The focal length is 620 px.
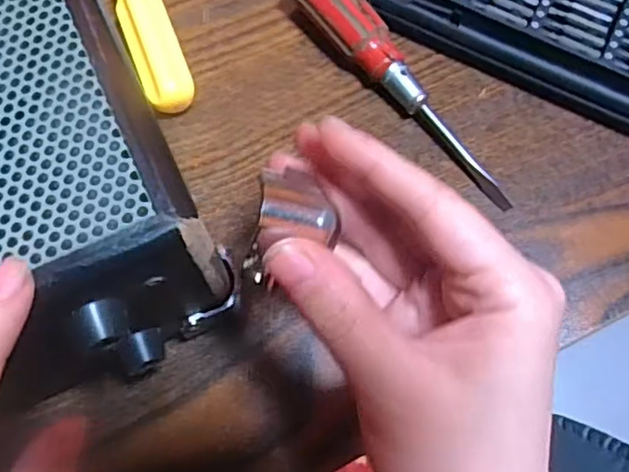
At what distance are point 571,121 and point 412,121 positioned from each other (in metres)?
0.073

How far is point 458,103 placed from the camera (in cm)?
28.2

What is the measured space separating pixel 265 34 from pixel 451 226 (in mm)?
164

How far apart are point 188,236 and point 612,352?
1002mm

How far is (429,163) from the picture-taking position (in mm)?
274

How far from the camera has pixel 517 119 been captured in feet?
0.918

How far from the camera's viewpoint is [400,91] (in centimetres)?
27.0

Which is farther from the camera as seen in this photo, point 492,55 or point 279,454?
point 492,55

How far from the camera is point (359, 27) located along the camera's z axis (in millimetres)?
267

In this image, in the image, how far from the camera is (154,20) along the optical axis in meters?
0.271

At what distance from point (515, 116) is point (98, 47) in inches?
7.31

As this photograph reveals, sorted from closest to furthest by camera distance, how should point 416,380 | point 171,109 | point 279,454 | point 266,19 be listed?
point 416,380 → point 279,454 → point 171,109 → point 266,19

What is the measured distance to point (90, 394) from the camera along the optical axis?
240mm

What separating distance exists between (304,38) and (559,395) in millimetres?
911

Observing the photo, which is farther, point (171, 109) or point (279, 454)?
point (171, 109)

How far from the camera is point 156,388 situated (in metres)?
0.243

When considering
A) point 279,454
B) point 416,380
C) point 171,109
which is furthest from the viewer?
point 171,109

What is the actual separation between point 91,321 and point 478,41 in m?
0.212

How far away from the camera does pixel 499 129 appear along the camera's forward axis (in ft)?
0.912

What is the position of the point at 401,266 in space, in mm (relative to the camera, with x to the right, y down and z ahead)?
(28, 9, 198)

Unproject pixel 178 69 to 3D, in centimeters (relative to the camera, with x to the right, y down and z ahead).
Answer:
(-5.8, -7.2, 26.5)

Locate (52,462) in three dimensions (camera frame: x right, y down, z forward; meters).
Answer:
(-0.064, 0.055, 0.156)

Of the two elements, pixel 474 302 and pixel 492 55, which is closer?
pixel 474 302
